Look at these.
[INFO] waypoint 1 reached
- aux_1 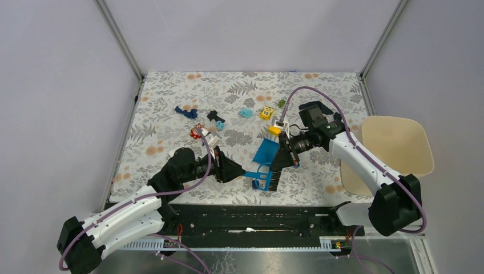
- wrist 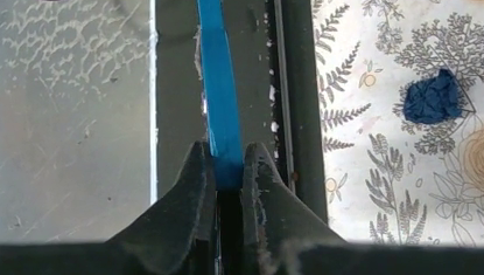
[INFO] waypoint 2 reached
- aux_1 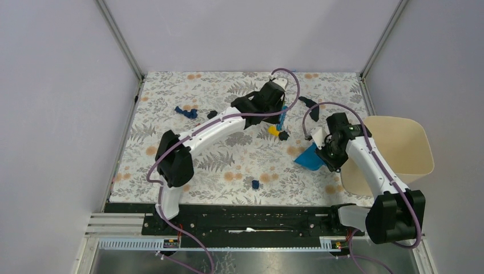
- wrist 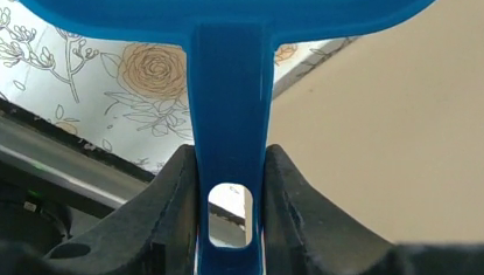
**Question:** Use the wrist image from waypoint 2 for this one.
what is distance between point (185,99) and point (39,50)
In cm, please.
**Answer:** 7.4 cm

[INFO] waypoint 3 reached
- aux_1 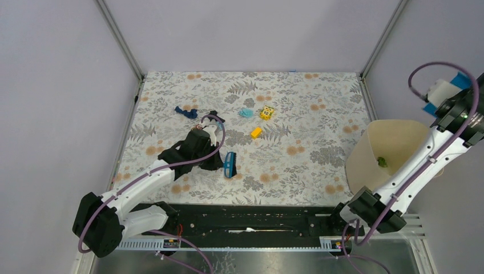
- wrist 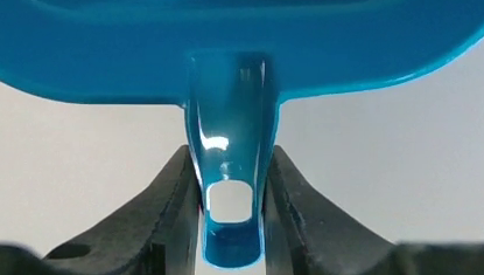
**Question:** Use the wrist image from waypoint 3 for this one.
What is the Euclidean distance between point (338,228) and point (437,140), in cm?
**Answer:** 16.1 cm

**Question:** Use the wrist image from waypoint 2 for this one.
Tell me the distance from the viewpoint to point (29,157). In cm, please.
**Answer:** 27.7 cm

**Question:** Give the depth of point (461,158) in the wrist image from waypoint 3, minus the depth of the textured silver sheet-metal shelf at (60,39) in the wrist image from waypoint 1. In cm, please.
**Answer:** -31.9 cm

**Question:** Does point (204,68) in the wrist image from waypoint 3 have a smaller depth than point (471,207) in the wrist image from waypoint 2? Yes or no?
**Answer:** Yes

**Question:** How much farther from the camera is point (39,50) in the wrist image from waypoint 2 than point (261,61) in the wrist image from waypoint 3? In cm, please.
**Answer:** 14.5 cm

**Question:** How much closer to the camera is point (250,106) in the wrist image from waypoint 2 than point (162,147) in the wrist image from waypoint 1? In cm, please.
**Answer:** 31.1 cm

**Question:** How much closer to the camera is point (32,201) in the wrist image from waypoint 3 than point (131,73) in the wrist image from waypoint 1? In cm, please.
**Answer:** 23.1 cm

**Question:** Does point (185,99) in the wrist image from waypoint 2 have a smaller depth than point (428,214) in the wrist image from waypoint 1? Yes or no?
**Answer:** Yes

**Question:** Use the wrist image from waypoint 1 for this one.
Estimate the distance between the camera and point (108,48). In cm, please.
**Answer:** 49.7 cm

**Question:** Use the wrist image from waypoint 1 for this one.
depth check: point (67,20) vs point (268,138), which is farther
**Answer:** Point (67,20)

